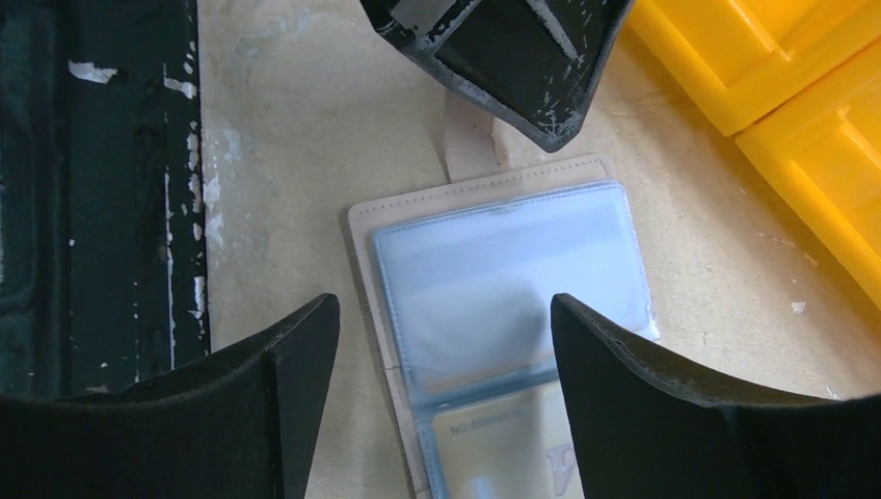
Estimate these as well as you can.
Question: Right or left: which way to slide the gripper toward the tan credit card near (x=503, y=437)?
Answer: That's right.

Question: How far are the gripper fingertips from the yellow bin near (x=744, y=51)? A rough figure will do.
Answer: Around 13 cm, I'd say.

